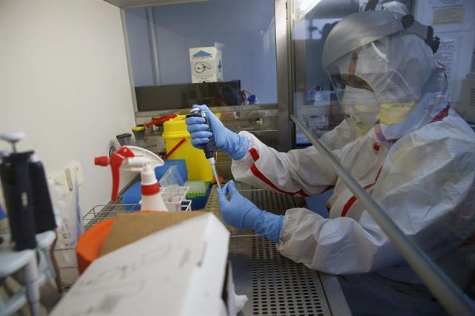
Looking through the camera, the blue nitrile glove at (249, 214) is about 0.882 m away.
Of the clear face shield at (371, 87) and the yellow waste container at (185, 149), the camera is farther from the yellow waste container.
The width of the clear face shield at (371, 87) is 0.227 m.
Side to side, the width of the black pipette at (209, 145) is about 0.034 m.
